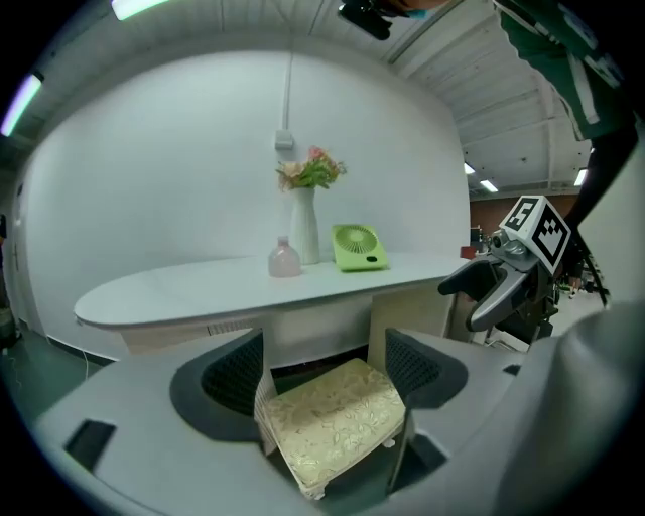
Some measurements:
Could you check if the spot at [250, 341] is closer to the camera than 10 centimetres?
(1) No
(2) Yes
(2) Yes

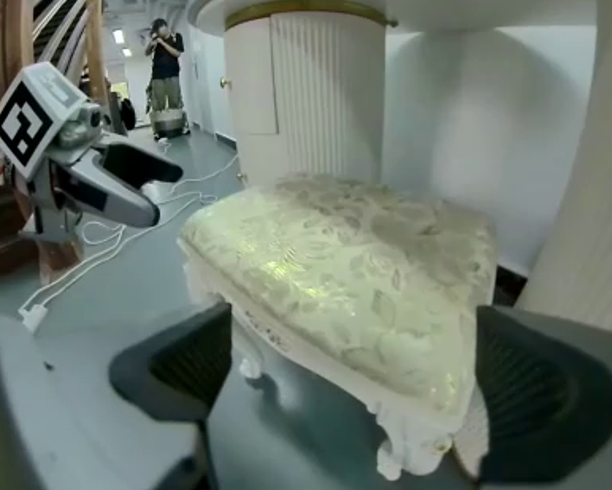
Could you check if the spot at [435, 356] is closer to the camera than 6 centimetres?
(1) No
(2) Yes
(1) No

